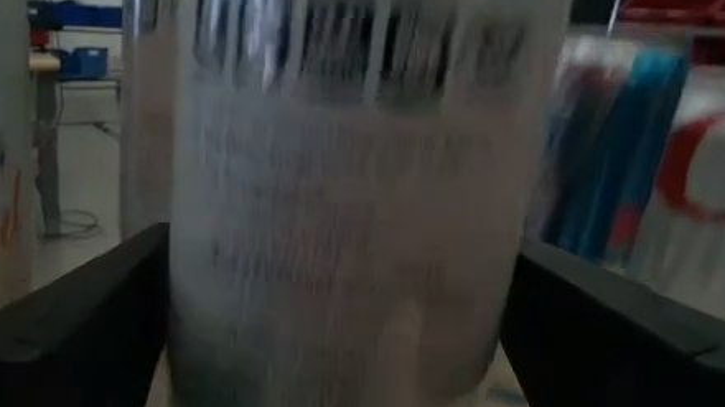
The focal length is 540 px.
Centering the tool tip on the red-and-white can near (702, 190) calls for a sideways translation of 149 mm right.
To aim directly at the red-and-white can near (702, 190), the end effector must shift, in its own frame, down.
